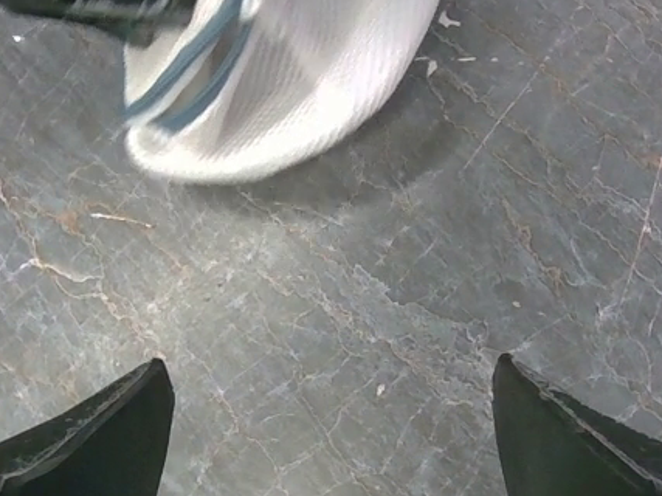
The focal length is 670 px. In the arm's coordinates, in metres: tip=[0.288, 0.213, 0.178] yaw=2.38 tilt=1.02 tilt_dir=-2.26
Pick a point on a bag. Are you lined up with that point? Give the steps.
Bag: pixel (256, 84)
Going straight down, the gripper lands at: (373, 380)
Offset right in the image ≈ -0.041 m
Offset up in the image ≈ 0.114 m
Image right, in the arm's axes = (cos(yaw), sin(yaw)) = (cos(2.38), sin(2.38)) = (-0.724, 0.690)
Image up, in the arm's axes = (-sin(yaw), cos(yaw)) = (-0.690, -0.724)
Move = offset right × image right + offset up × image up = -0.041 × (-0.724, 0.690) + 0.114 × (-0.690, -0.724) = (-0.049, -0.111) m
New position = tip + move = (0.288, 0.213) + (-0.049, -0.111) = (0.239, 0.102) m
Distance to move = √((-0.049)² + (-0.111)²) = 0.121 m
Lined up (within 0.02 m)? 0.121 ≥ 0.02, so no
